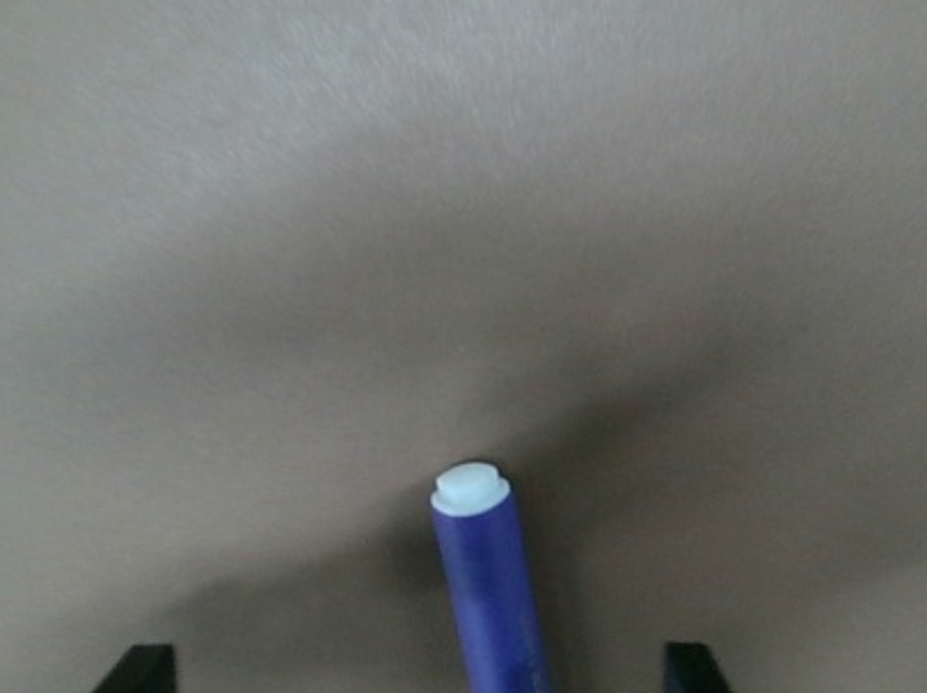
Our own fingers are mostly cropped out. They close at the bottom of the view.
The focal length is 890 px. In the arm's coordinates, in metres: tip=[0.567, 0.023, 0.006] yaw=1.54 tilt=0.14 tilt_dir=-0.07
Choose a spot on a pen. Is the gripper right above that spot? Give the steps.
Pen: at (506, 691)
Going straight down, the gripper lands at: (424, 630)
Offset right in the picture ≈ 0.016 m
Offset up in the picture ≈ -0.007 m
Picture right, in the arm's axes = (cos(yaw), sin(yaw)) = (cos(1.54), sin(1.54)) = (0.031, 1.000)
Picture up, in the arm's axes = (-sin(yaw), cos(yaw)) = (-1.000, 0.031)
Move = offset right · picture right + offset up · picture up = 0.016 · (0.031, 1.000) + (-0.007) · (-1.000, 0.031) = (0.007, 0.016) m
Target = tip + move = (0.567, 0.023) + (0.007, 0.016) = (0.574, 0.039) m
Distance to move = √(0.007² + 0.016²) = 0.017 m
Lined up (within 0.02 m)? 0.017 < 0.02, so yes
